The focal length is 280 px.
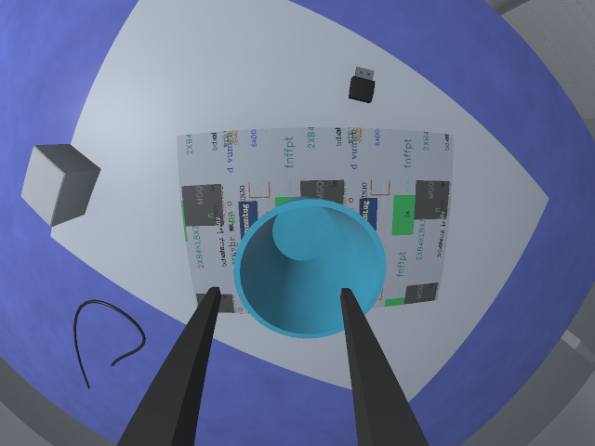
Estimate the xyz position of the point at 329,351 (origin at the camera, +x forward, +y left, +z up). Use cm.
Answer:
(25.5, -3.2, -12.8)

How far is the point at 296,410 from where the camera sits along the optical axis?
0.910 ft

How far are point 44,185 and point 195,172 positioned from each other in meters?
0.135

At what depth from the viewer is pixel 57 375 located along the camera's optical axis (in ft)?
0.891

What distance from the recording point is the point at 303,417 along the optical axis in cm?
28.2

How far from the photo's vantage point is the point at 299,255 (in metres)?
0.203

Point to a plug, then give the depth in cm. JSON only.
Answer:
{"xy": [362, 85], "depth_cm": 18.9}

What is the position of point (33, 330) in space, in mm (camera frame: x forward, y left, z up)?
(250, 387, -157)

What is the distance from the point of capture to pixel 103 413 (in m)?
0.288

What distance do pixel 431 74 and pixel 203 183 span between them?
208 mm

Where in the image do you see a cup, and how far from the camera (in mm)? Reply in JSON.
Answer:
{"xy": [308, 267], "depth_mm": 195}

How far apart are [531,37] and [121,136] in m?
0.689

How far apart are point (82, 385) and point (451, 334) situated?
50.6 cm

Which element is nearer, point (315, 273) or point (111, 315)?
point (315, 273)

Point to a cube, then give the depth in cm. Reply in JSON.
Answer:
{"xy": [59, 182], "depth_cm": 15.7}

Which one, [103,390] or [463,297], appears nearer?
[463,297]

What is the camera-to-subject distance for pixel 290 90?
196mm

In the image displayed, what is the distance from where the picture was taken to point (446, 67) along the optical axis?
192 mm

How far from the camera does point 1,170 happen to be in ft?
0.641

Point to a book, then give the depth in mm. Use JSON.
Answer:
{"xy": [323, 167], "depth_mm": 192}

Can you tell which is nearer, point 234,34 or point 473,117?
point 234,34
